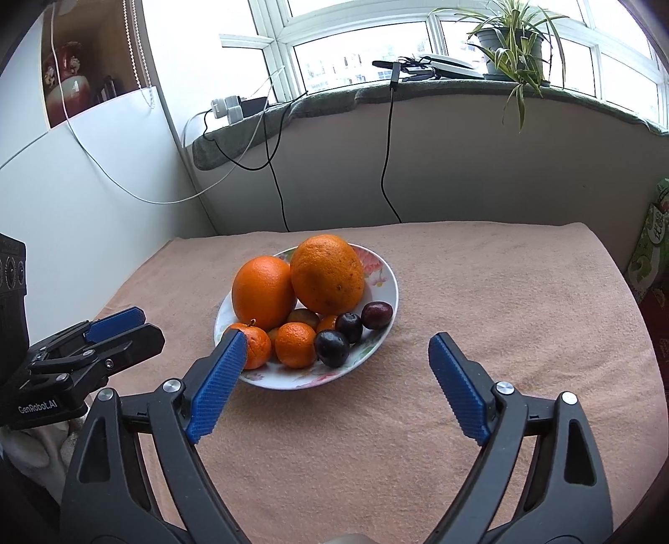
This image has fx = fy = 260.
Operator: What is the distance between the camera and the point at <433, 82> (centimetres)? Number only.
Robot: 32.2
Operator: I need to know: is the point at <370, 469> over 8.8 centimeters from the camera? True or false?
Robot: True
Operator: Which is closer to the camera if you compare the point at <199, 79> and the point at <264, 79>?
Robot: point at <199, 79>
Operator: Give the depth of the point at <198, 157> relative to the camera. (in centimetres) Number only.
Robot: 52.5
